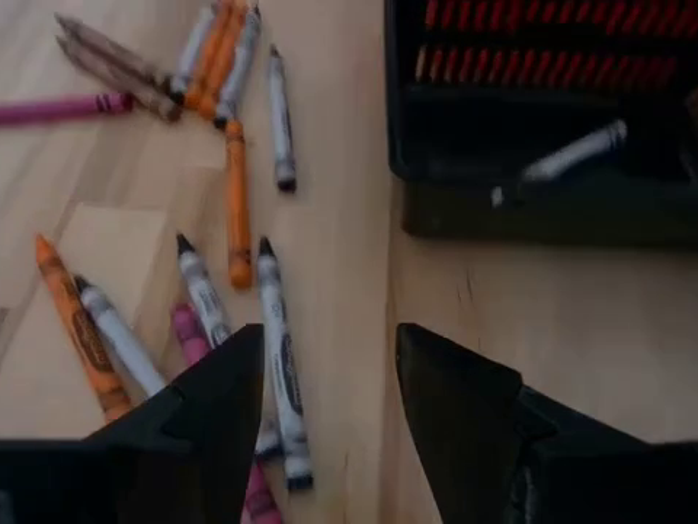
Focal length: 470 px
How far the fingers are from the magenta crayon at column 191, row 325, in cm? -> 7.7 cm
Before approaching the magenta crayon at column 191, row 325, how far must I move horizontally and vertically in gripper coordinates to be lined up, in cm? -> Left 4.8 cm, down 2.2 cm
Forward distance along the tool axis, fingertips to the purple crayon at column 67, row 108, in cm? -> 14.2 cm
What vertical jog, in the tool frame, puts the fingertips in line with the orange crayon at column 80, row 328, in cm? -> Down 2.3 cm
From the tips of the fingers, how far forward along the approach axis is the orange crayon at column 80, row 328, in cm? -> 5.4 cm
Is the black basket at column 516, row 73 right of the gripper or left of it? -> Right
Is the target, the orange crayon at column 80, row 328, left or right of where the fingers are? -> Left
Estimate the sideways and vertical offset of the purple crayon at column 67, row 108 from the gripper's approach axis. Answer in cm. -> Left 12.1 cm, up 5.0 cm
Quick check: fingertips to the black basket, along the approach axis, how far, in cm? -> 14.1 cm
